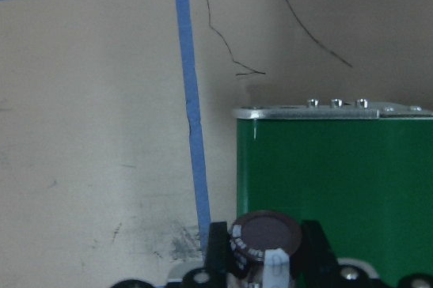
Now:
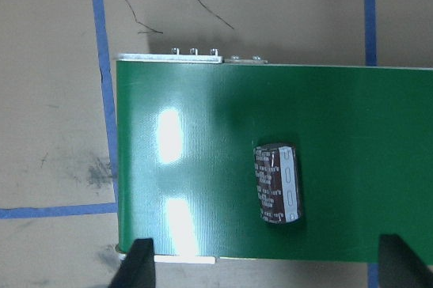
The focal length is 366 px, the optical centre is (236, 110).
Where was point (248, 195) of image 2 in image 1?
hidden
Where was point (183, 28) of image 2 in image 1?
[290, 68]
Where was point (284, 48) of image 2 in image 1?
[413, 89]
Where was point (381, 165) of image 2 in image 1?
out of view
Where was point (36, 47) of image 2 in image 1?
[109, 94]
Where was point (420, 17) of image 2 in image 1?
out of view
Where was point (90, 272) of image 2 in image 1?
out of view
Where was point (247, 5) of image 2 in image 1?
[368, 38]
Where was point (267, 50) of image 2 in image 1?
[393, 91]
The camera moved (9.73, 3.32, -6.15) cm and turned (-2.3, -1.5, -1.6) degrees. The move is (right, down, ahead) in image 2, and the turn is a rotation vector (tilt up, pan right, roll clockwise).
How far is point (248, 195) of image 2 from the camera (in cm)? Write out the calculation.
Same point in image 1: hidden, so can't triangulate
Estimated depth ≈ 28.1 cm
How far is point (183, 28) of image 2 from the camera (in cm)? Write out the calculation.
Same point in image 1: (290, 68)
Lens distortion: small
Without the rotation = (290, 68) rotated by (2.3, 1.5, 1.6) degrees = (302, 55)
Parallax in x = 302 - 183 = 119 px
Pixels from centre = 302 - 236 = 66 px
Depth = (focal length * move right - pixels from centre * move ahead) / parallax = (366 * 9.73 - 66 * (-6.15)) / 119 = (3561.18 - (-405.9)) / 119 = 3967.08 / 119 = 33.3 cm
